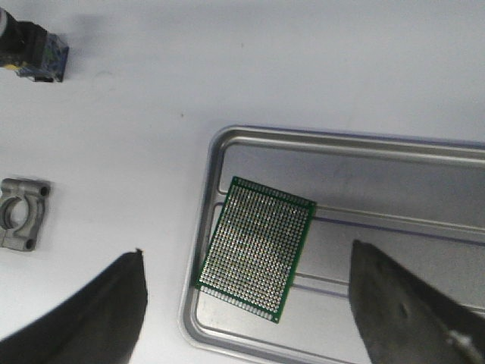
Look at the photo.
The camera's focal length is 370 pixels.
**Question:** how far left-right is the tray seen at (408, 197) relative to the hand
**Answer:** 4.0 inches right

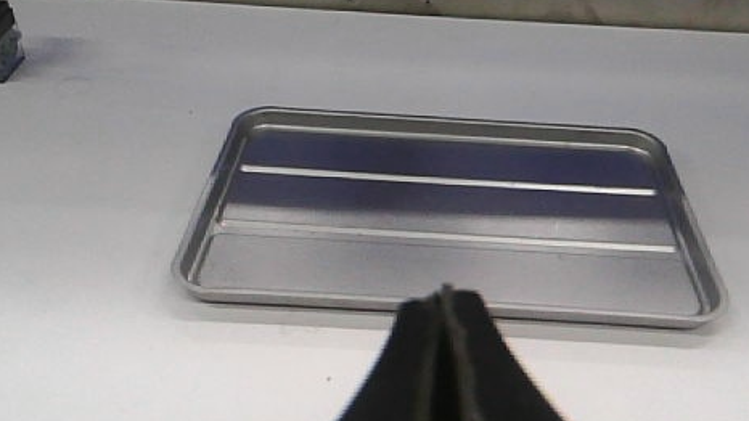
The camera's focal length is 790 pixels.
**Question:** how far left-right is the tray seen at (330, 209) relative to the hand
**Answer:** 2.1 inches left

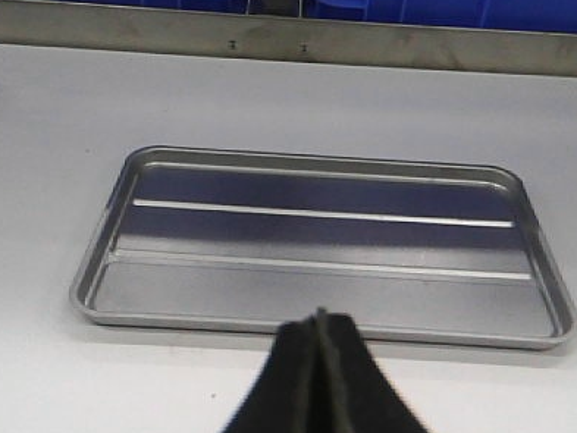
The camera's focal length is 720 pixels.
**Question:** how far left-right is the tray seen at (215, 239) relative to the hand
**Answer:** 2.1 inches left

